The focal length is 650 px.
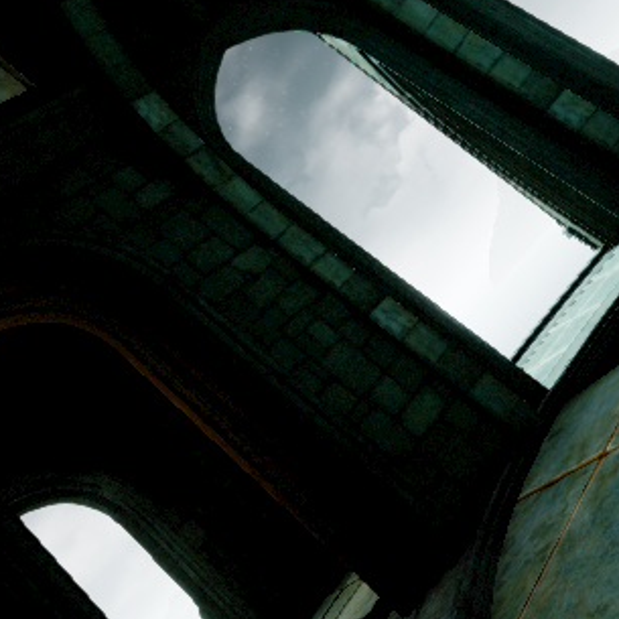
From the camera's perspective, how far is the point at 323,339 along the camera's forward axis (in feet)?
21.2

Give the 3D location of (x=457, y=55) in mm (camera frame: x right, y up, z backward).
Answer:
(1694, 3027, -7698)

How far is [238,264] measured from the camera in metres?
6.65

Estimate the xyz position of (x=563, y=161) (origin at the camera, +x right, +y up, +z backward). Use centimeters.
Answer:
(286, 176, -778)

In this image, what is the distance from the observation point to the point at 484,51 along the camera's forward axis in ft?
25.0

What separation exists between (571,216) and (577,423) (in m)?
5.65

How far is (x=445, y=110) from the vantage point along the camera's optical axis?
395 inches

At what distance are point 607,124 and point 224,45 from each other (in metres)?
4.67

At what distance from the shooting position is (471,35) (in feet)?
25.1

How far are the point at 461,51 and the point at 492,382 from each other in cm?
388

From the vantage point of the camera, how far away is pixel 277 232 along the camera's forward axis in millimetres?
6924

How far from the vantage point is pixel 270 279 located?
667 cm

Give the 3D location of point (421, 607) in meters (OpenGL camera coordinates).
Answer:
(0.86, -2.40, -5.68)

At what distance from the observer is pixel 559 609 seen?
147 inches

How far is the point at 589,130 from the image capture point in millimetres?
7445
